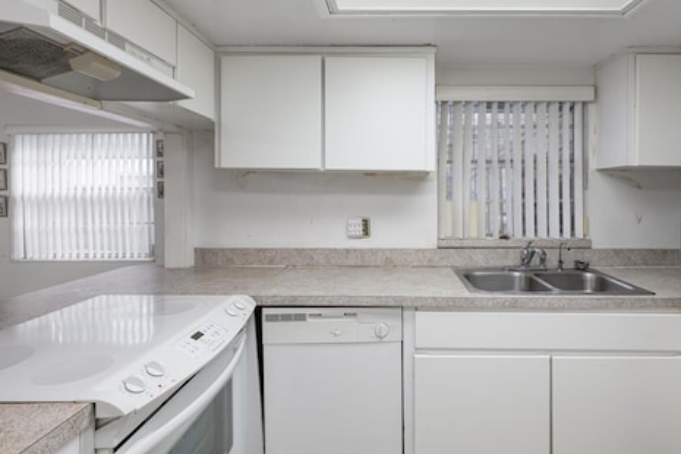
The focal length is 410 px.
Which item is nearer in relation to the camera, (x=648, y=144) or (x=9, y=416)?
(x=9, y=416)

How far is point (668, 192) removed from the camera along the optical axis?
2.17m

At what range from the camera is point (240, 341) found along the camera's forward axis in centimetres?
159

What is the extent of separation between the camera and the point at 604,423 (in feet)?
5.30

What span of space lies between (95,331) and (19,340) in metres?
0.18

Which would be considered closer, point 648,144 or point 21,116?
point 648,144

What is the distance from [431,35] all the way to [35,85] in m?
1.50

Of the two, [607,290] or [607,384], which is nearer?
[607,384]

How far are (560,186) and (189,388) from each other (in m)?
2.10

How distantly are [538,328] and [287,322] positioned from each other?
1034 mm

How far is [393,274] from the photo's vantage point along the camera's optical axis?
2.11 meters

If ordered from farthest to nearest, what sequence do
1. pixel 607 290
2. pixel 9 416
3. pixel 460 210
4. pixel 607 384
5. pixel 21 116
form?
1. pixel 21 116
2. pixel 460 210
3. pixel 607 290
4. pixel 607 384
5. pixel 9 416

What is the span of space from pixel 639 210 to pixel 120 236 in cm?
371

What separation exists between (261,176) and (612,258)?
2073 millimetres

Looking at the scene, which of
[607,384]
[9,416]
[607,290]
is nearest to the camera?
[9,416]

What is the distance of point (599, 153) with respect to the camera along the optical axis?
2.17m

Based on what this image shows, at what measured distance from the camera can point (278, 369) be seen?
181 cm

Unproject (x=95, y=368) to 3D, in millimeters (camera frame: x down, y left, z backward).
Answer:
(329, 568, -1079)

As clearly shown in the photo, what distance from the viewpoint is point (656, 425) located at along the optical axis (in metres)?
1.58

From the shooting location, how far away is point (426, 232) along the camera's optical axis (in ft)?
7.66

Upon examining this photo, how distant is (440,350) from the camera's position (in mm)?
1715

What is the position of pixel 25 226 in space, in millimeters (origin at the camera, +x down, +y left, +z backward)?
(-25, 2513, -3681)

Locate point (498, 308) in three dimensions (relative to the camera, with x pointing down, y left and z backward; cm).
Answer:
(33, -65, -165)
